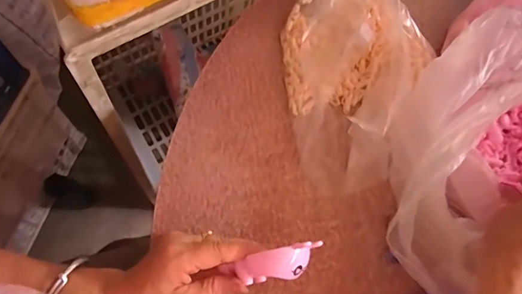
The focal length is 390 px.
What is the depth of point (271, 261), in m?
0.32
